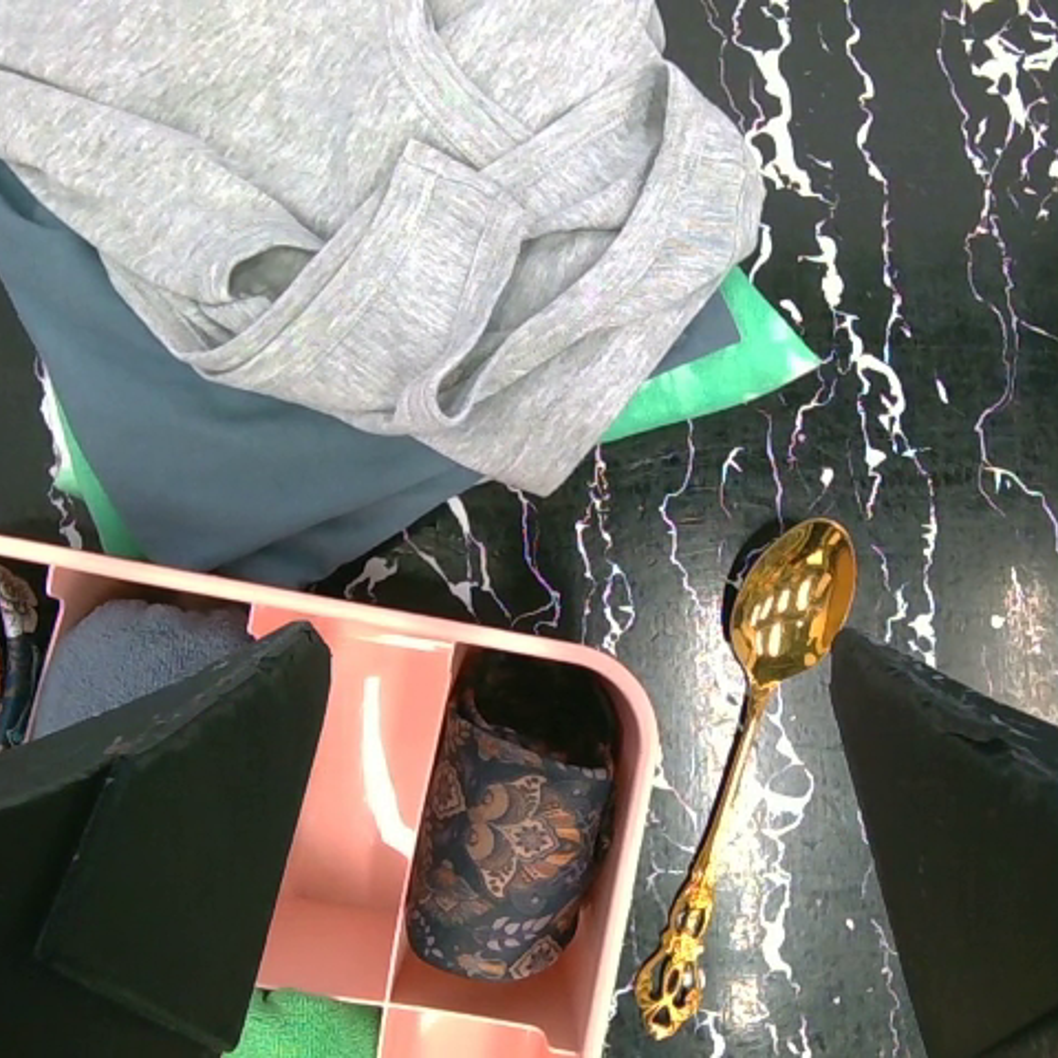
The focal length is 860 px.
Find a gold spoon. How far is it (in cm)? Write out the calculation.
Pixel: (796, 594)
Edge pixels: (639, 1006), (826, 518)
Size in the image = sqrt((826 - 639)^2 + (1006 - 518)^2) = 523 px
True size: about 19.8 cm
Depth = focal length * true size / size in the image = 860 * 19.8 / 523 = 32.6 cm
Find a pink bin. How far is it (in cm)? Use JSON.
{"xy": [336, 942], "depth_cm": 28.6}
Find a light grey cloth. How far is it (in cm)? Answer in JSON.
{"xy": [135, 649], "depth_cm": 24.4}
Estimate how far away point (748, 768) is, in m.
0.335
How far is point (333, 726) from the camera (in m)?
0.319
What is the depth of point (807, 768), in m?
0.336
